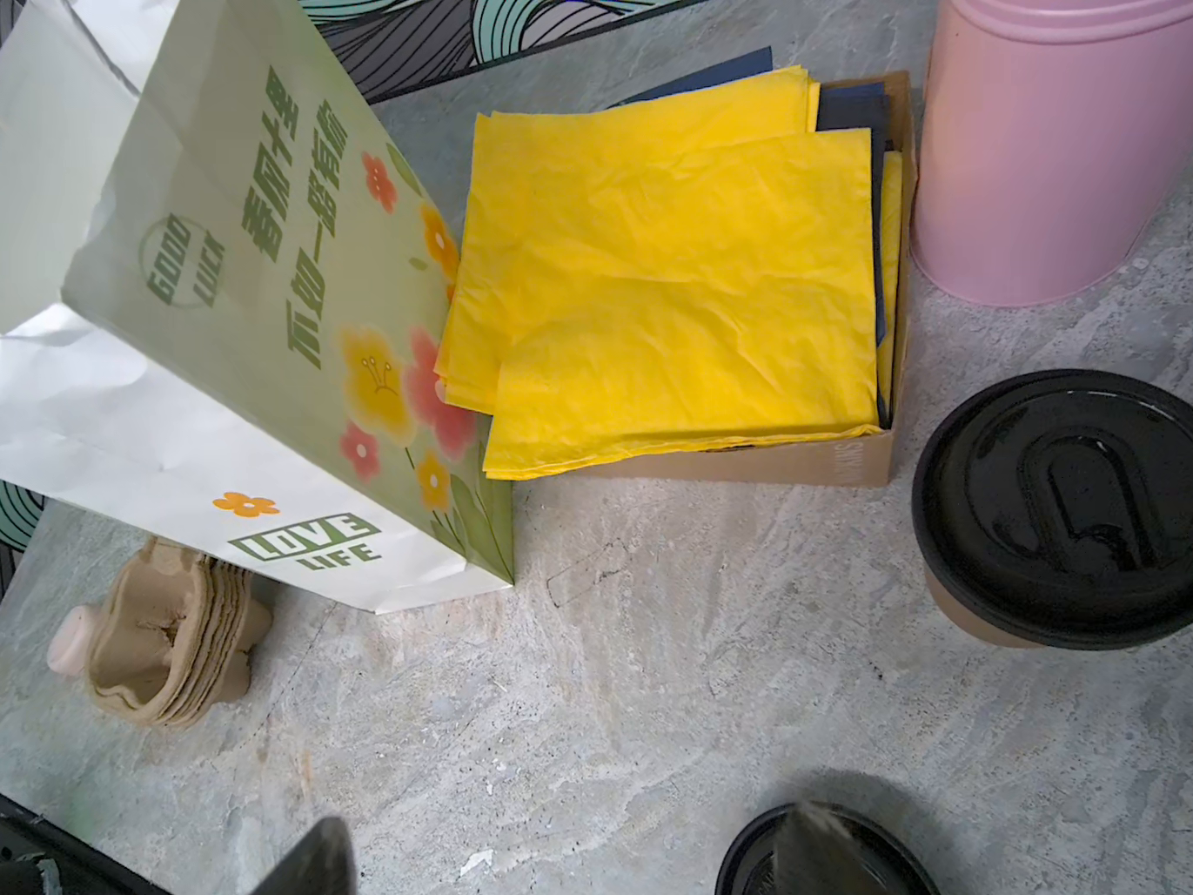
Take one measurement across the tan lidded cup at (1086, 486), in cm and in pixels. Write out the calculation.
Real span: about 8.6 cm
Edges: (1077, 650), (1093, 370)
Apparent span = sqrt((1093 - 1077)^2 + (650 - 370)^2) = 280 px
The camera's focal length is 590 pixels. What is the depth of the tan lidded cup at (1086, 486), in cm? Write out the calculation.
Depth = focal length * real span / apparent span = 590 * 8.6 / 280 = 18.1 cm
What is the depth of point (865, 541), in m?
0.302
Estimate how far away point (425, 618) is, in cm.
39.5
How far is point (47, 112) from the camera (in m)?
0.252
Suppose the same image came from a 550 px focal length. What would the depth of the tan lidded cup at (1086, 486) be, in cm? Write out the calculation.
Depth = focal length * real span / apparent span = 550 * 8.6 / 280 = 16.9 cm
